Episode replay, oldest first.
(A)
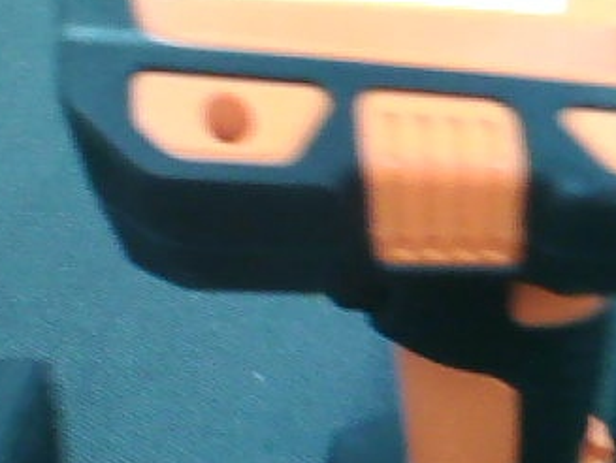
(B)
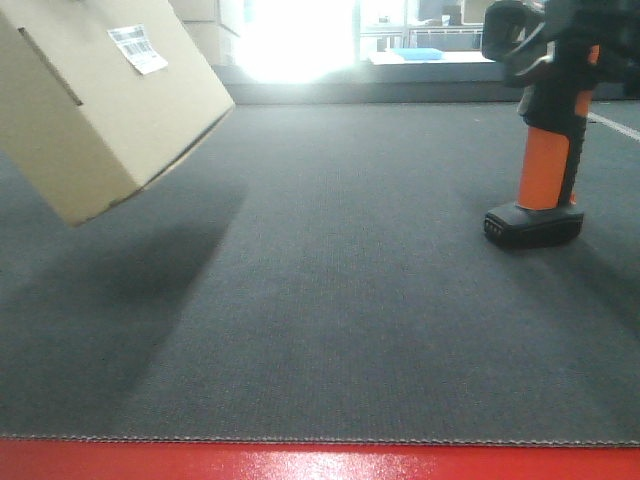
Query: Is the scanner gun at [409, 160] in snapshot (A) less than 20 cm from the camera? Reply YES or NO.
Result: YES
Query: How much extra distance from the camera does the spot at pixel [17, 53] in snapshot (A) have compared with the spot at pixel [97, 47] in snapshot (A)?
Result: 32.5 cm more distance.
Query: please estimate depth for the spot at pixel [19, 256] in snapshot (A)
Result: The depth is 35.7 cm.
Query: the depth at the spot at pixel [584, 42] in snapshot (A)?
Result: The depth is 13.8 cm.
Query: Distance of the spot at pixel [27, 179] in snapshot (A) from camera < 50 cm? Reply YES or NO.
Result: YES
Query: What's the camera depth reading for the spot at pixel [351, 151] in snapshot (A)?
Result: Around 12.7 cm.
